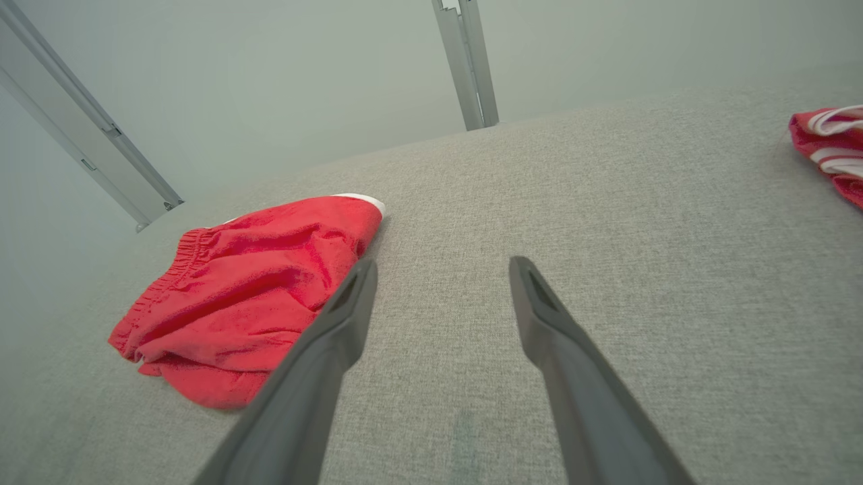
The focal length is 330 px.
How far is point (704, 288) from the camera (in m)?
0.159
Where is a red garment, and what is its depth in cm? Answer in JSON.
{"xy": [211, 327], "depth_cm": 20.0}
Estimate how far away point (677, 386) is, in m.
0.135
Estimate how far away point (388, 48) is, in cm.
60.4
